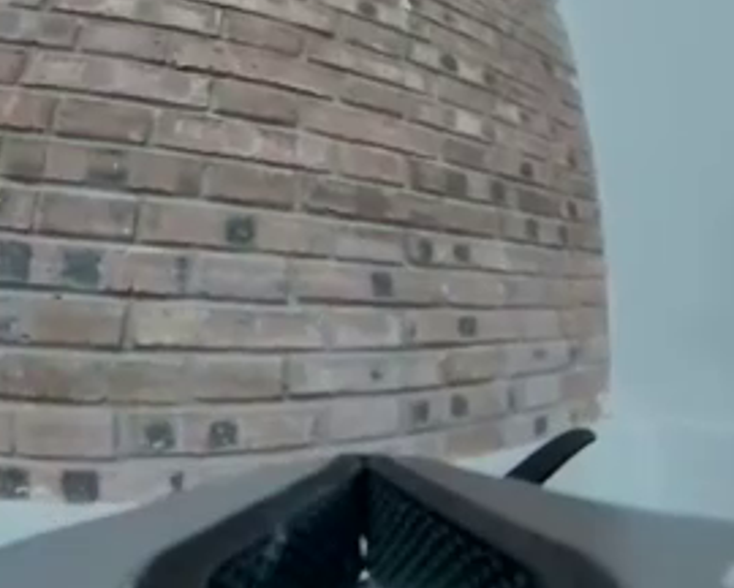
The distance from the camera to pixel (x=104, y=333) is 386 millimetres.
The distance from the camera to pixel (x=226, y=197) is 458 millimetres.
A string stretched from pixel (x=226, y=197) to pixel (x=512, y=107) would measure 577 millimetres.
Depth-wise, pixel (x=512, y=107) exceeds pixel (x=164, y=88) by 300 millimetres.
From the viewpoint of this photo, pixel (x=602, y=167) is 839 millimetres away.
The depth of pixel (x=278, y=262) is 486 millimetres.
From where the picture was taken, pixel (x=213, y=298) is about 446 millimetres away.
